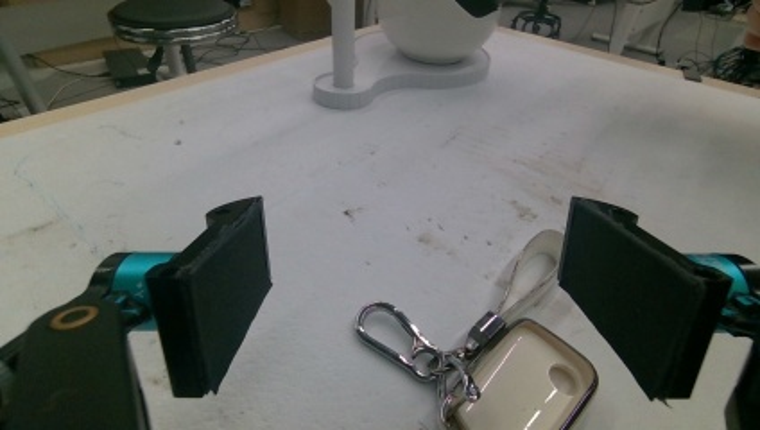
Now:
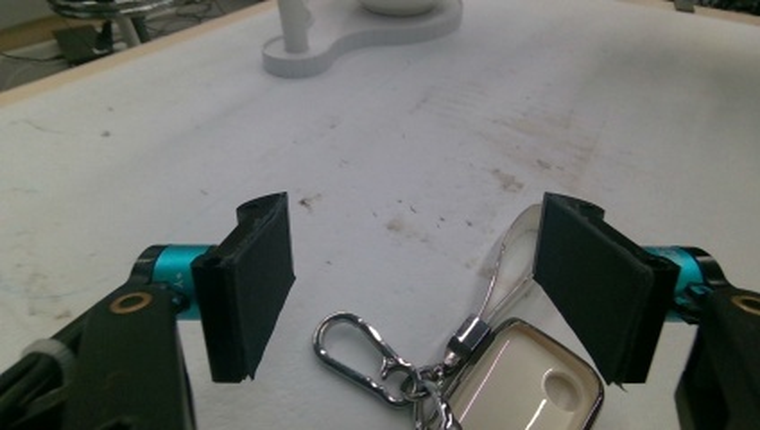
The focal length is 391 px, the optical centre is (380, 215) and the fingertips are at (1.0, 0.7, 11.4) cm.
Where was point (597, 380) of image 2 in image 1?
[593, 372]
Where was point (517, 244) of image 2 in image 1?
[529, 263]
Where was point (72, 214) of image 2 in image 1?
[152, 204]
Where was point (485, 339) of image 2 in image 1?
[501, 331]
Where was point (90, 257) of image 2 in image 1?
[168, 240]
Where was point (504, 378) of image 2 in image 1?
[516, 366]
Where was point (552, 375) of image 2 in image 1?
[556, 366]
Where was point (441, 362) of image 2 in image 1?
[463, 346]
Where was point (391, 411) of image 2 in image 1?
[419, 383]
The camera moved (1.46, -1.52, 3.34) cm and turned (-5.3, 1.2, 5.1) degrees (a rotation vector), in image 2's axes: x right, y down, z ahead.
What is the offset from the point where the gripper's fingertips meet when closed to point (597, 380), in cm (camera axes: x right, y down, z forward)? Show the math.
Match in image 1: (593, 372)
Lens distortion: small
Corrected for the turn = (593, 372) rotated by (5.3, -1.2, -5.1) degrees = (587, 312)
Parallax in y = 312 - 380 = -68 px
Pixels from centre = 312 - 215 = 97 px
Depth = (focal length × move down - pixels from centre × move ahead) / parallax = (391 × (-1.52) - 97 × 3.34) / (-68) = (-594.32 - 323.98) / (-68) = -918.3 / (-68) = 13.5 cm
Right of the camera = (x - centre x) × depth / focal length = (597 - 380) × 13.5 / 391 = 7.5 cm
Down from the camera = (y - centre y) × depth / focal length = (380 - 215) × 13.5 / 391 = 5.7 cm
Offset = (right, down, depth) - fingertips = (7.5, 5.7, 13.5) - (1.0, 0.7, 11.4) = (6.5, 5.0, 2.1) cm
If I closed now, would that point be between the fingertips? no
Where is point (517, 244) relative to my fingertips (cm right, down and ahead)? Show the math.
Match in image 1: (529, 263)
Lens distortion: small
Corrected for the turn = (529, 263) rotated by (5.3, -1.2, -5.1) degrees = (521, 214)
Parallax in y = 214 - 244 = -30 px
Pixels from centre = 214 - 215 = -1 px
Depth = (focal length × move down - pixels from centre × move ahead) / parallax = (391 × (-1.52) - (-1) × 3.34) / (-30) = (-594.32 - (-3.34)) / (-30) = -590.98 / (-30) = 19.7 cm
Right of the camera = (x - centre x) × depth / focal length = (517 - 380) × 19.7 / 391 = 6.9 cm
Down from the camera = (y - centre y) × depth / focal length = (244 - 215) × 19.7 / 391 = 1.5 cm
Offset = (right, down, depth) - fingertips = (6.9, 1.5, 19.7) - (1.0, 0.7, 11.4) = (5.9, 0.8, 8.3) cm
If I closed now, would that point be between the fingertips? no
